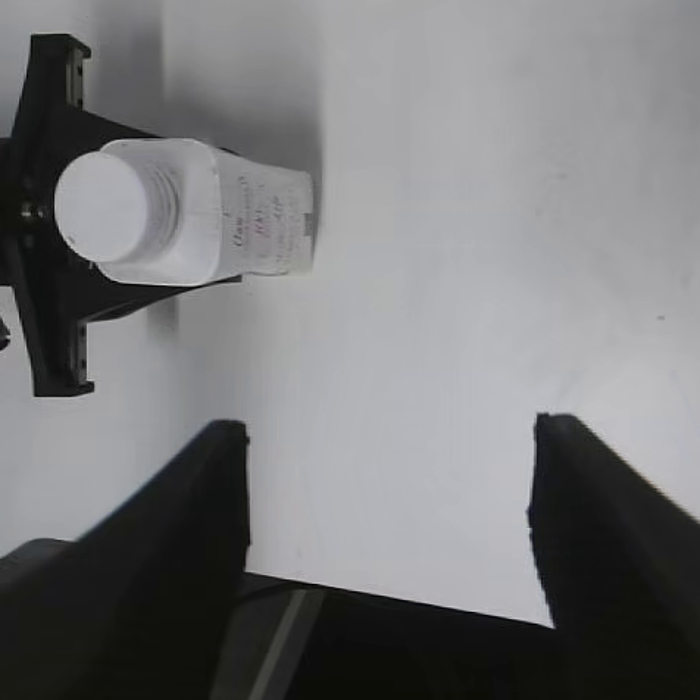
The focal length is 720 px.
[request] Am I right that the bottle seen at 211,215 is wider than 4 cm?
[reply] Yes.
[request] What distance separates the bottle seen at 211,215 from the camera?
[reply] Looking through the camera, the bottle seen at 211,215 is about 29.0 cm away.
